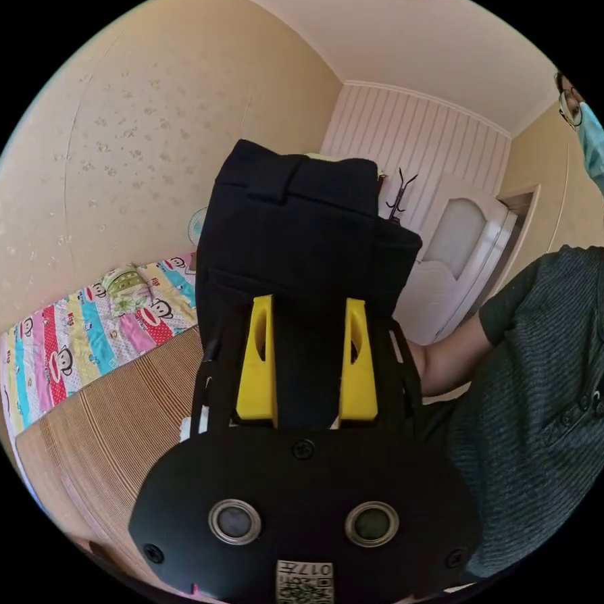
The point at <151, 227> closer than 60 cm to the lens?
No.

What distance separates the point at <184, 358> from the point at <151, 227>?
Measured in 3D, the distance from the point at <184, 358> to the point at <151, 227> is 1054 mm.

